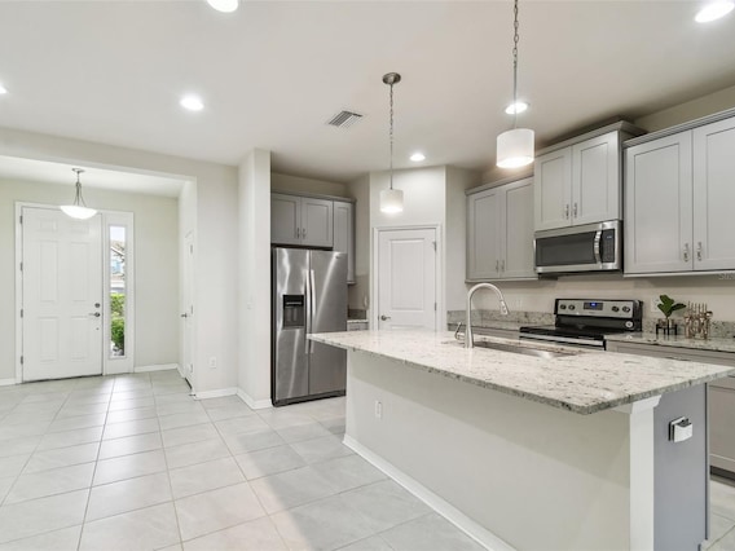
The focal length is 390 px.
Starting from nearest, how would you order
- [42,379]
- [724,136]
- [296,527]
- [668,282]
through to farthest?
[296,527], [724,136], [668,282], [42,379]

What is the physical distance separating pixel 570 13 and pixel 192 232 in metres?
4.33

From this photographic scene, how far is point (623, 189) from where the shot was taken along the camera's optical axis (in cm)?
330

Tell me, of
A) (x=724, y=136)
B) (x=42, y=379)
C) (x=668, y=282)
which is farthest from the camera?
(x=42, y=379)

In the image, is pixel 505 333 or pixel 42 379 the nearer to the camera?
pixel 505 333

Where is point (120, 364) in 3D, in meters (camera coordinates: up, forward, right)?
(-1.31, 5.58, -3.64)

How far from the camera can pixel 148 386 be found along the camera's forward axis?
491 centimetres

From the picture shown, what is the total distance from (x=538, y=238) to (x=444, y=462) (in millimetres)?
2586

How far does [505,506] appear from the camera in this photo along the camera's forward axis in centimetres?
185

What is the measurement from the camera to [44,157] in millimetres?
3502

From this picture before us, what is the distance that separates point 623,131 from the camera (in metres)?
3.28

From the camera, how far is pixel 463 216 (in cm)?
485

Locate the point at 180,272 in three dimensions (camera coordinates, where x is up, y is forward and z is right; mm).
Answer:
(51, 5871, -2892)

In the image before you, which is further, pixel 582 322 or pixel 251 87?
pixel 582 322

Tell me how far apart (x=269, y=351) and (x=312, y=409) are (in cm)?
76

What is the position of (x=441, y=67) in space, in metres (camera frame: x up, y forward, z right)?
(1.39, 2.62, 0.49)

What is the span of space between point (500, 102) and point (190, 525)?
3.54m

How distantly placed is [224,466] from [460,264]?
3.32m

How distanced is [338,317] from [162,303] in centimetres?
315

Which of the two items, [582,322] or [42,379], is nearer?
[582,322]

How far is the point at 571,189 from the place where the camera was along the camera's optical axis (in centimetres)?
364

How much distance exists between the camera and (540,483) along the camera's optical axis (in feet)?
5.57

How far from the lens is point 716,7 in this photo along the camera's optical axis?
2.10 m
